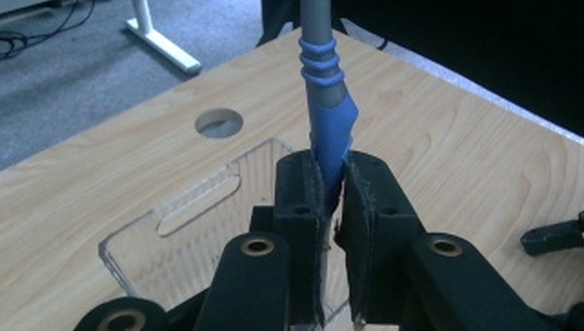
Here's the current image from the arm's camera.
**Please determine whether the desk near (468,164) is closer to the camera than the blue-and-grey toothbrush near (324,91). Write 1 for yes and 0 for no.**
0

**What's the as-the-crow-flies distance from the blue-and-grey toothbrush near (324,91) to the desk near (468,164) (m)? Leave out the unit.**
0.342

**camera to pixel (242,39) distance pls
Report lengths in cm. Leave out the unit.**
172.5

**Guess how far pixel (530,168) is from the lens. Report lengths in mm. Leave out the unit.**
386

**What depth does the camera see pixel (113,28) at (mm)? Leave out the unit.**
1738

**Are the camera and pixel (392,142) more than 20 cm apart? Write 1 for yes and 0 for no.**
1

